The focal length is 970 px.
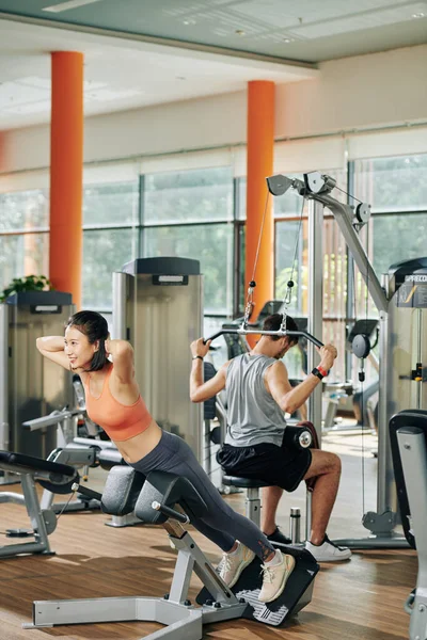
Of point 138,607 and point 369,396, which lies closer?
point 138,607

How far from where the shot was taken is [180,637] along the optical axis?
3422mm

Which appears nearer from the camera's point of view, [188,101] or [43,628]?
[43,628]

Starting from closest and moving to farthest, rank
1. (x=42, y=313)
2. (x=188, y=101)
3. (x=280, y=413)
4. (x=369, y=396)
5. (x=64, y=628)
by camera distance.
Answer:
(x=64, y=628), (x=280, y=413), (x=42, y=313), (x=369, y=396), (x=188, y=101)

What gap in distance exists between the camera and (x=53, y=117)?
8.68 metres

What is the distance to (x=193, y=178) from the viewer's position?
37.9 feet

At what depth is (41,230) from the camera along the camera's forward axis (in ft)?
44.6

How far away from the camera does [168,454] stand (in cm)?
342

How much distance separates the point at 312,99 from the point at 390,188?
1.22 m

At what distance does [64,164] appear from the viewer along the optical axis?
8.63 m

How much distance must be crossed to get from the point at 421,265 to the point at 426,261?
3 cm

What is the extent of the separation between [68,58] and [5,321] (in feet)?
10.7

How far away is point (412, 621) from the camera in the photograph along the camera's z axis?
3.23 m

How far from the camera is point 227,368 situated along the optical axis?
437 cm

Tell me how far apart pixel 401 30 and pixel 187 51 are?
6.38 ft

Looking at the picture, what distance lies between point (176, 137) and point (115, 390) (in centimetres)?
835

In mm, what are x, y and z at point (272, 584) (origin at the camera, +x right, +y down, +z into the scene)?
(225, 1003, 3670)

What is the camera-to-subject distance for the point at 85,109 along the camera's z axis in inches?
468

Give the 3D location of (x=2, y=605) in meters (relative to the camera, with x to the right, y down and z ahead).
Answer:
(-0.85, 1.15, 3.89)

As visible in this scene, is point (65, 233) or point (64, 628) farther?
point (65, 233)

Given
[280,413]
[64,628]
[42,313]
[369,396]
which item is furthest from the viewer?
[369,396]

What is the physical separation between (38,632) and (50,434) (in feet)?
10.1

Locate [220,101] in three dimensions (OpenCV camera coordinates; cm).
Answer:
(8, -244, 1080)
